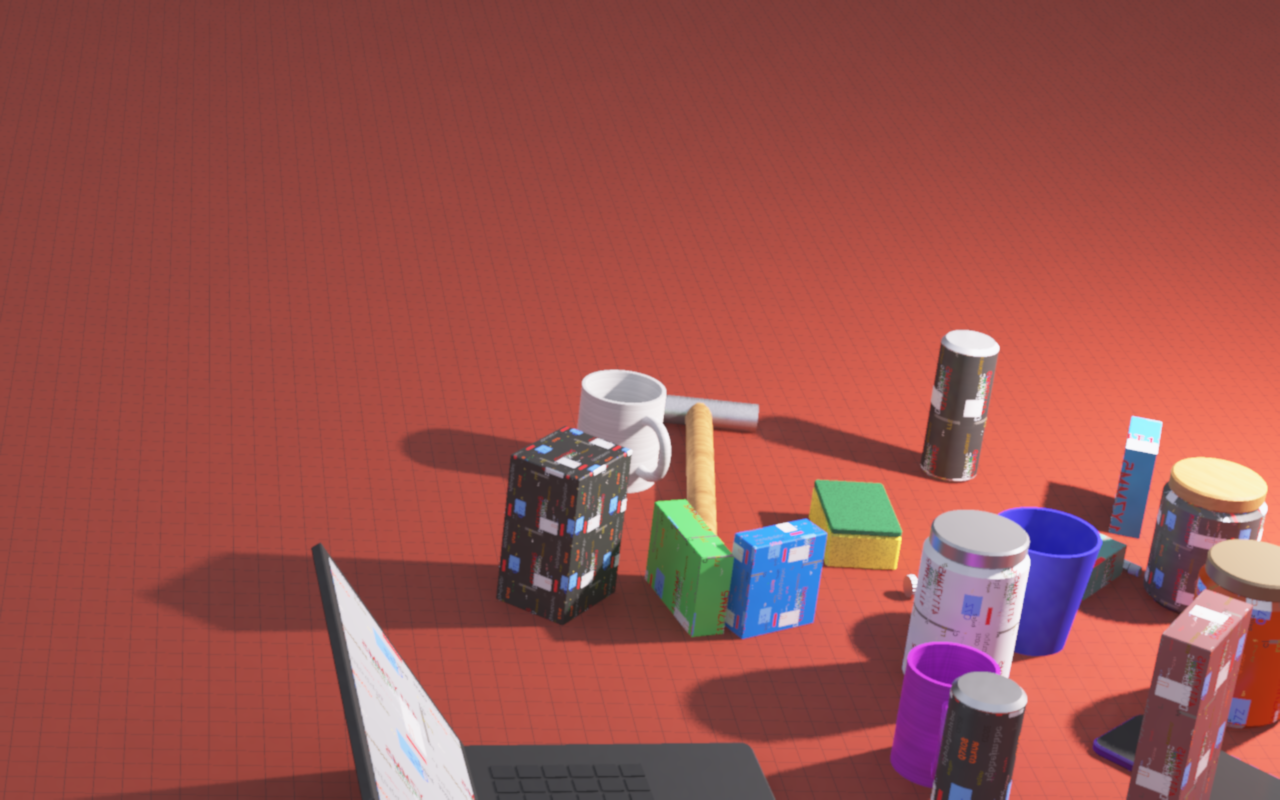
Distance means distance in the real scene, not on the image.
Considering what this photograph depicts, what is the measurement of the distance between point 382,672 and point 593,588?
0.399m

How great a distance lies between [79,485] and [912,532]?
0.725 m

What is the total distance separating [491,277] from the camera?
286.3 centimetres

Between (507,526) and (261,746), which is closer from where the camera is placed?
(261,746)

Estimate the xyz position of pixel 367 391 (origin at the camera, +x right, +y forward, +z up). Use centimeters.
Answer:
(-25.6, 256.1, 0.8)

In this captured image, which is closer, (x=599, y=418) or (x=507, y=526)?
(x=507, y=526)

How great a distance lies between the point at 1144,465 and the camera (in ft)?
7.956

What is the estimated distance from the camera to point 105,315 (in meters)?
2.657

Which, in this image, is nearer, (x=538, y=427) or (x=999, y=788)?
(x=999, y=788)

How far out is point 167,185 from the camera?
3008 millimetres

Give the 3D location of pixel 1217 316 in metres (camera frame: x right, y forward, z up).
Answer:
(0.635, 2.999, 0.092)

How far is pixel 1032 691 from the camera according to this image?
7.126 feet

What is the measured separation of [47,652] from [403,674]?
1.048ft

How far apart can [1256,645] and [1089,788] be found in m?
0.189

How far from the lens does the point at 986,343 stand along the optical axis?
2.483m

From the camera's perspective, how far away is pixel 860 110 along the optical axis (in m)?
3.553

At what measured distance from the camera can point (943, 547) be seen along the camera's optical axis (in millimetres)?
2098

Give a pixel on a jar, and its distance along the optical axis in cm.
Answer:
[971, 584], 209.1 cm
